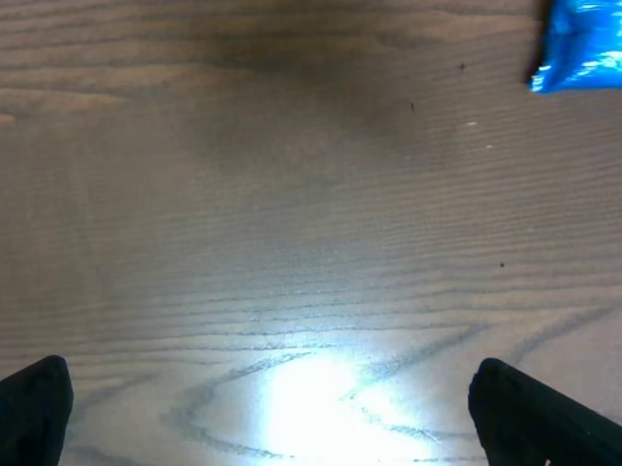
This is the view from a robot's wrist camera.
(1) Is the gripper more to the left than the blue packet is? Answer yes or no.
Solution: Yes
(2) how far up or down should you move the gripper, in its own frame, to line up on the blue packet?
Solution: Up: 6.6 cm
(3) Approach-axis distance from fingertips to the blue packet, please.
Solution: 19.0 cm
